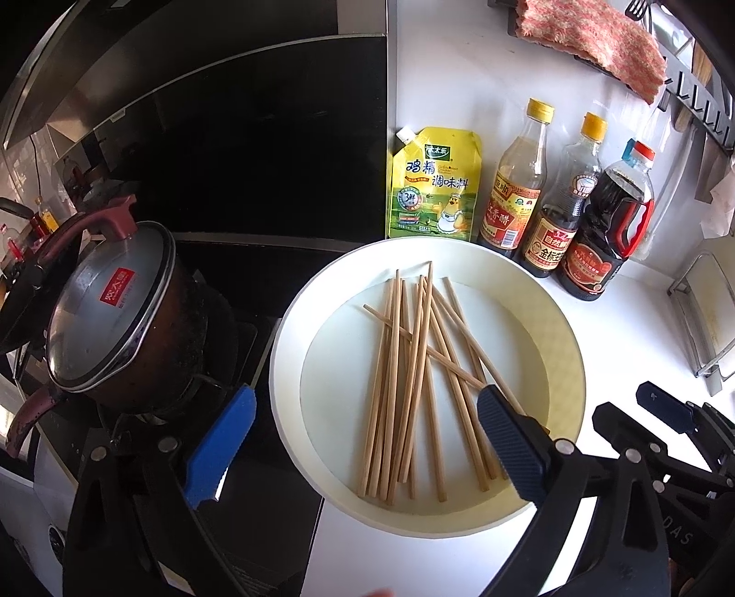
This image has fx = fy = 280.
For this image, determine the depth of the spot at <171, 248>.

It's 195 millimetres away.

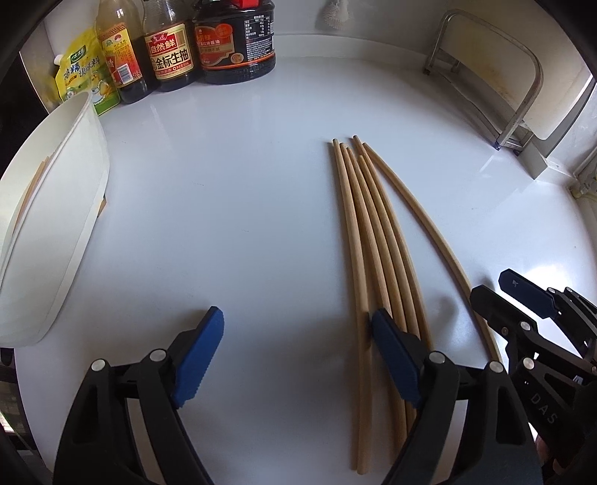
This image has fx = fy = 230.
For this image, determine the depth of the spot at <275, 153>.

It's 167 millimetres away.

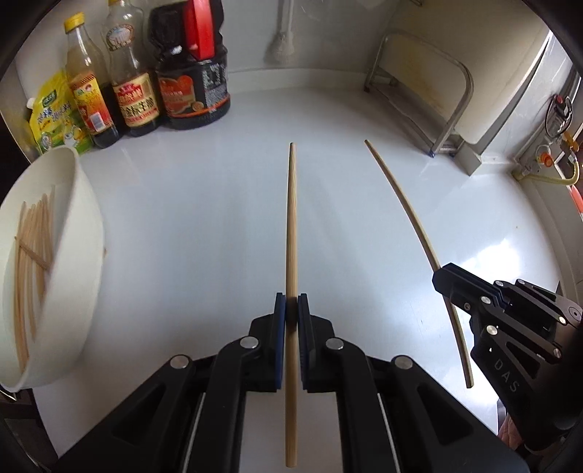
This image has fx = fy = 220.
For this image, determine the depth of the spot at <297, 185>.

It's 230 millimetres away.

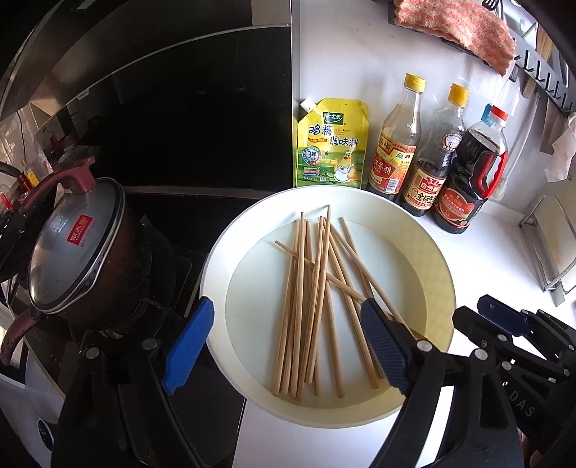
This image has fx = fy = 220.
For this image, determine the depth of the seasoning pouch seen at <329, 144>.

It's 359 millimetres away.

